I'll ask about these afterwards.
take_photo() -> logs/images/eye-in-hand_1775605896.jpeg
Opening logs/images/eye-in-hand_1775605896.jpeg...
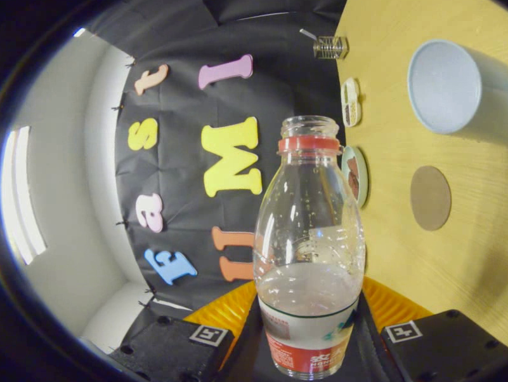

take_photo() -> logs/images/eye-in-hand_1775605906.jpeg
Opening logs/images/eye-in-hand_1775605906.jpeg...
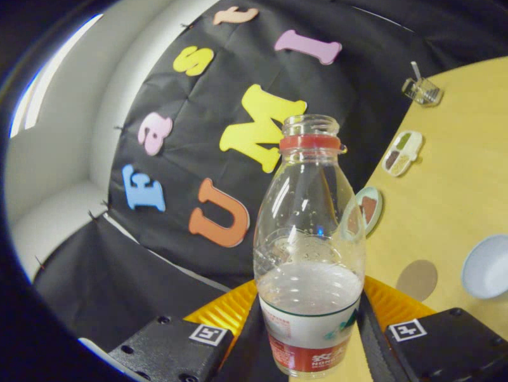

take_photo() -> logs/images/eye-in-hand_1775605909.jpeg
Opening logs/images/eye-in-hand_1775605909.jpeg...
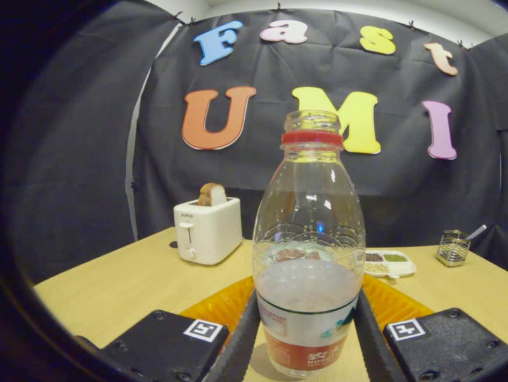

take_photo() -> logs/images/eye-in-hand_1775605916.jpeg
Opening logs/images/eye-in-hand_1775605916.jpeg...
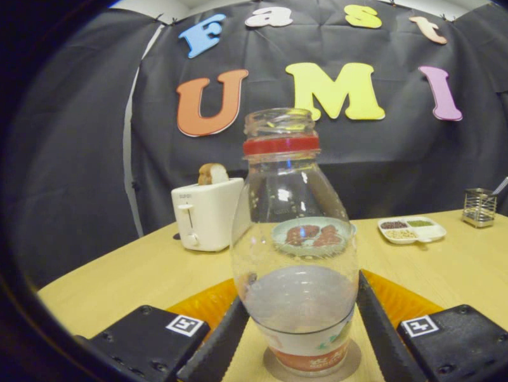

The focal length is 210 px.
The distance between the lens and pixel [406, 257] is 27 cm.
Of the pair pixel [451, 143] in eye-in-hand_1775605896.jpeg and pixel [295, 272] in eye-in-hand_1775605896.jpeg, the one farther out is pixel [451, 143] in eye-in-hand_1775605896.jpeg.
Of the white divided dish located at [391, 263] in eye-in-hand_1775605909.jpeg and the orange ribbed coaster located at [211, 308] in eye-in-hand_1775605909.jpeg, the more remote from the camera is the white divided dish.
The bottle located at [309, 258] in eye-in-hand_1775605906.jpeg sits 9 cm from the camera.
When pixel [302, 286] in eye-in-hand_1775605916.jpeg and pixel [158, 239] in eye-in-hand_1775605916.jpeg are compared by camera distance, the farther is pixel [158, 239] in eye-in-hand_1775605916.jpeg.
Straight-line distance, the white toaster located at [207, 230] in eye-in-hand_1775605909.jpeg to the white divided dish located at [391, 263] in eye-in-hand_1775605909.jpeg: 47 cm.
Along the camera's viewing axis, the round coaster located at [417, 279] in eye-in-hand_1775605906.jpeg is 24 cm out.
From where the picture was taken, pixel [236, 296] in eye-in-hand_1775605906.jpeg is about 11 cm away.
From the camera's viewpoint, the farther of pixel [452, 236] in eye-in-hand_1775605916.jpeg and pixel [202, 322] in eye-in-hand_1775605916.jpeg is pixel [452, 236] in eye-in-hand_1775605916.jpeg.
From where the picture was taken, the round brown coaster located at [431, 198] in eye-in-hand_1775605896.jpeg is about 20 cm away.
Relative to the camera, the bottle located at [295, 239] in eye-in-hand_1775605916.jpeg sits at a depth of 9 cm.
